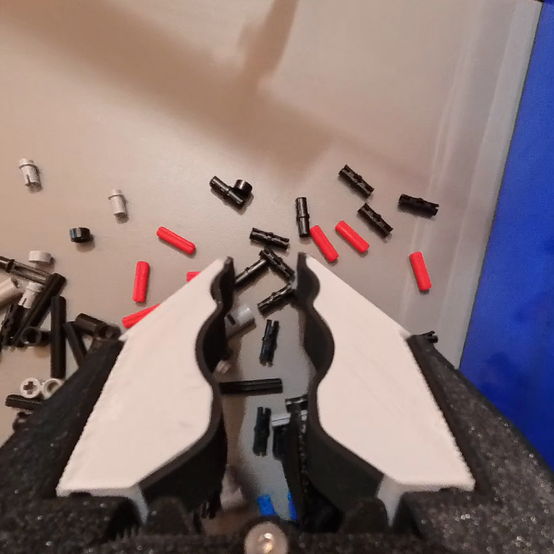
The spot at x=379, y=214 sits 16.1 cm from the camera.
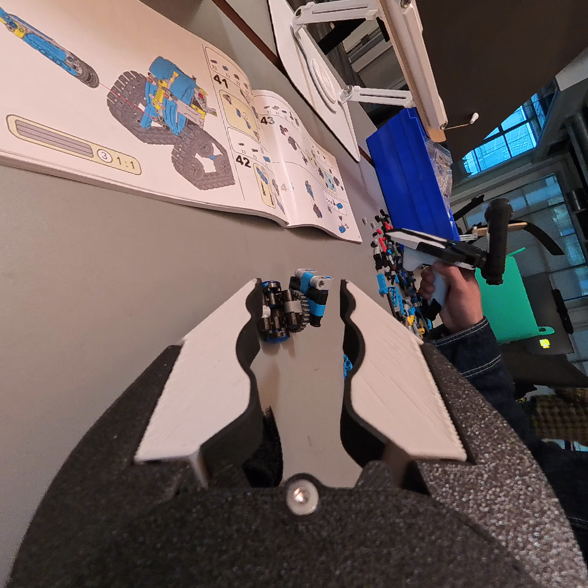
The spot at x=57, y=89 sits 13.3 cm from the camera.
